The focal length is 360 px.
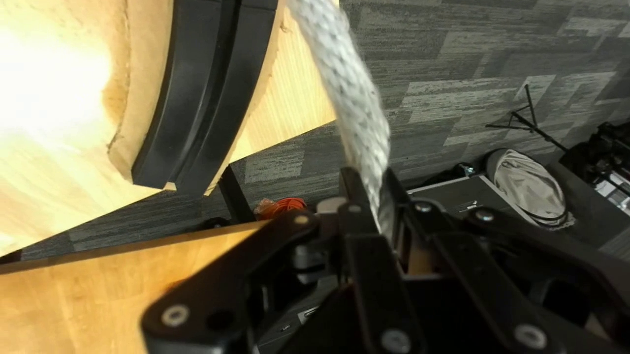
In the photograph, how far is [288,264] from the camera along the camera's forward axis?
111 mm

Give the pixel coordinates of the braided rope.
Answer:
[343, 78]

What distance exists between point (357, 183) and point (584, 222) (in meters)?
2.807

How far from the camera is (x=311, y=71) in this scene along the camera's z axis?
384 millimetres

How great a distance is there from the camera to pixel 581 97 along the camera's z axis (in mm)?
2481

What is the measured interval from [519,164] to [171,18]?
102.53 inches

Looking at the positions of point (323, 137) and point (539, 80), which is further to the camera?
point (539, 80)

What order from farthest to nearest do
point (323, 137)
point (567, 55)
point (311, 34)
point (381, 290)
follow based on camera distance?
1. point (567, 55)
2. point (323, 137)
3. point (311, 34)
4. point (381, 290)

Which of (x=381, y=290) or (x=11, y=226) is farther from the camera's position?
(x=11, y=226)

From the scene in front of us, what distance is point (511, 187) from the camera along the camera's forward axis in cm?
226.9

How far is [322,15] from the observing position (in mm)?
139

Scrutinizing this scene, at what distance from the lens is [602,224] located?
2.315 meters

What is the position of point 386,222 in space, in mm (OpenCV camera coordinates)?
(29, 18, 152)

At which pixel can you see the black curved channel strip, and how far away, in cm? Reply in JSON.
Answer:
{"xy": [190, 84], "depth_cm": 26.0}

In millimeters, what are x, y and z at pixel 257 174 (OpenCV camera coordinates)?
(-277, -18, 1693)

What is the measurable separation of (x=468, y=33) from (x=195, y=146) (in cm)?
166.8

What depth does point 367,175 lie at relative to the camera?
0.510 ft

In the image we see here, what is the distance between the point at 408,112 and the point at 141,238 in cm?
139.5

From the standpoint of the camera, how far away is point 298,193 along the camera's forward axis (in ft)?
6.241
